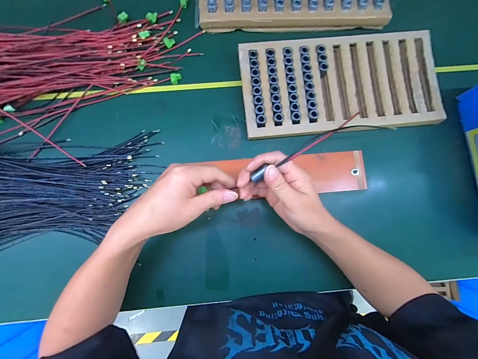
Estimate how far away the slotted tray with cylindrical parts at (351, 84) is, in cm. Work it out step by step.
Edges: (242, 93), (437, 76)
True size ~ 36.3 cm
Size in the image = sqrt((437 - 242)**2 + (93 - 76)**2) = 196 px
Focal length ~ 220 px
Depth = focal length * true size / size in the image = 220 * 36.3 / 196 = 40.7 cm
